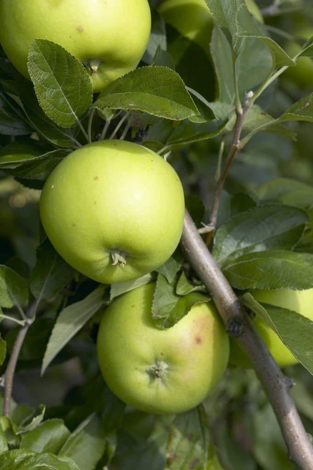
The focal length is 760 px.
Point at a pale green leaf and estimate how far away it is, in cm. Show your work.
Location: (71, 323)
Endpoints: (41, 372), (103, 284)
Apparent span = sqrt((103 - 41)**2 + (372 - 284)**2) = 108 px
Physical span ~ 6.5 cm
Distance = focal length * physical span / apparent span = 760 * 6.5 / 108 = 45.7 cm
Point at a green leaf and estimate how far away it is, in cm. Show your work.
Location: (149, 94)
Endpoints: (104, 90), (190, 97)
Apparent span = sqrt((190 - 104)**2 + (97 - 90)**2) = 86 px
Physical span ~ 4.3 cm
Distance = focal length * physical span / apparent span = 760 * 4.3 / 86 = 38.0 cm
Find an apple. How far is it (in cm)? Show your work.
Location: (113, 210)
Endpoints: (46, 181), (179, 238)
Apparent span = sqrt((179 - 46)**2 + (238 - 181)**2) = 145 px
Physical span ~ 7.2 cm
Distance = focal length * physical span / apparent span = 760 * 7.2 / 145 = 37.7 cm
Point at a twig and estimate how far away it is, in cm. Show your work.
Location: (227, 165)
Endpoints: (207, 245), (249, 92)
Apparent span = sqrt((249 - 207)**2 + (245 - 92)**2) = 159 px
Physical span ~ 9.5 cm
Distance = focal length * physical span / apparent span = 760 * 9.5 / 159 = 45.4 cm
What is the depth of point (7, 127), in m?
0.418
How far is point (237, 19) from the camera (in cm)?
39.1
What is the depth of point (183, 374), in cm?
44.9
